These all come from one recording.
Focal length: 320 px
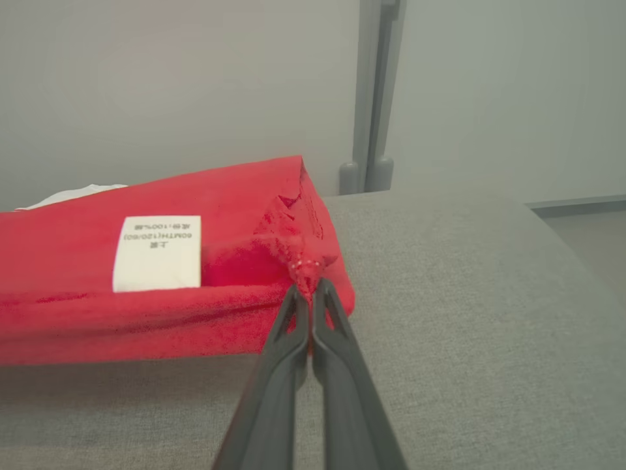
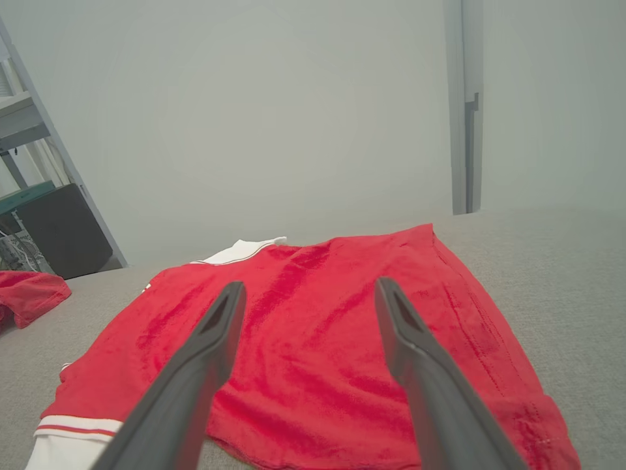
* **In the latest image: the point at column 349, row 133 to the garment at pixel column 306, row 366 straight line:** 58.8 cm
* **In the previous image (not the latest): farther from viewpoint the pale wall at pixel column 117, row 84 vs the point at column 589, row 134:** the point at column 589, row 134
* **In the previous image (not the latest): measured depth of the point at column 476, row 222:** 32.2 cm
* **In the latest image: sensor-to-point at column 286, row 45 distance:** 67.6 cm
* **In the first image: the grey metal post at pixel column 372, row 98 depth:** 55.9 cm
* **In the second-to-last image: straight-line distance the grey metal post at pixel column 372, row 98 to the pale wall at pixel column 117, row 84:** 40.2 cm
